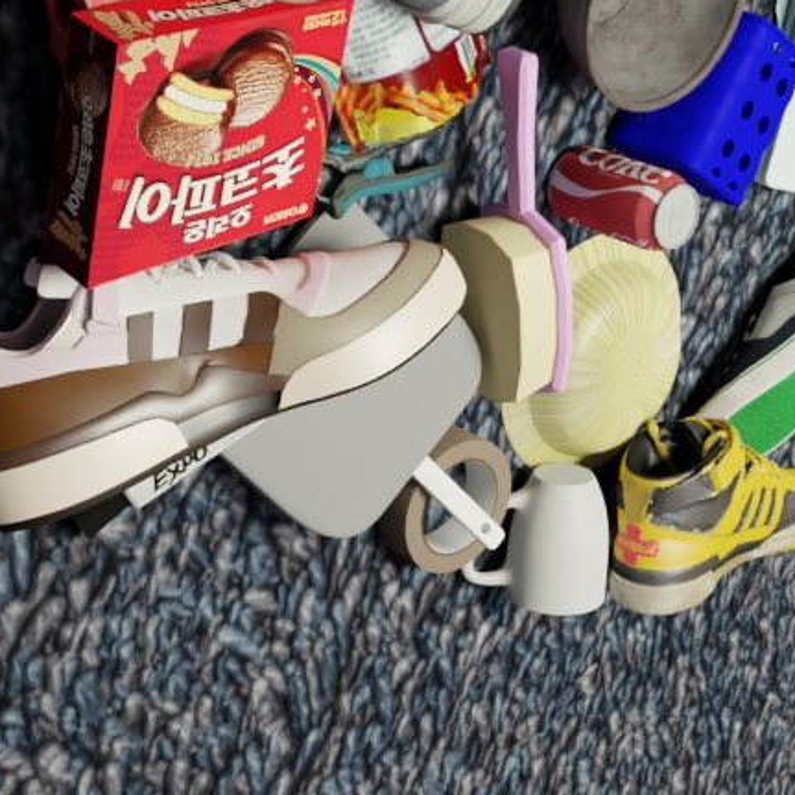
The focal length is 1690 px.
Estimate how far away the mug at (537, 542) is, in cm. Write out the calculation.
Opposite edges: (551, 463), (551, 615)
True span parallel to the image plane ≈ 10.6 cm
Span in pixels = 615 − 463 = 152 px
Distance = focal length × true span / span in pixels = 1690 × 10.6 / 152 = 117.9 cm
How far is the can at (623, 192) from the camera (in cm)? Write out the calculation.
Opposite edges: (549, 172), (698, 222)
True span parallel to the image plane ≈ 10.4 cm
Span in pixels = √((698 − 549)² + (222 − 172)²) = 157 px
Distance = focal length × true span / span in pixels = 1690 × 10.4 / 157 = 111.9 cm
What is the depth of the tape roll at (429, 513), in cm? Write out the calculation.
Opposite edges: (498, 448), (415, 566)
True span parallel to the image plane ≈ 9.6 cm
Span in pixels = √((498 − 415)² + (566 − 448)²) = 144 px
Distance = focal length × true span / span in pixels = 1690 × 9.6 / 144 = 112.7 cm
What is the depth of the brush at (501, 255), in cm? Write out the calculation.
Opposite edges: (499, 50), (553, 392)
True span parallel to the image plane ≈ 21.6 cm
Span in pixels = √((553 − 499)² + (392 − 50)²) = 346 px
Distance = focal length × true span / span in pixels = 1690 × 21.6 / 346 = 105.5 cm
